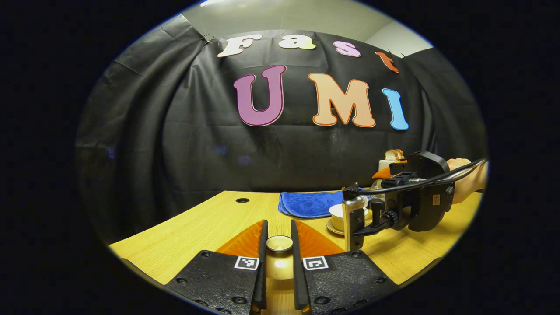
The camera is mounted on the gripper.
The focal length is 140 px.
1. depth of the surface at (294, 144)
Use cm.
61.1
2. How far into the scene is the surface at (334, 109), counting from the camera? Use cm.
56.8
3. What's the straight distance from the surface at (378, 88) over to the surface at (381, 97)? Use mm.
71
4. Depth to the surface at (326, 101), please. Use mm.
559
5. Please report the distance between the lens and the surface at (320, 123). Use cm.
56.6
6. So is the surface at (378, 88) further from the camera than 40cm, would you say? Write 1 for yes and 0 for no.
1
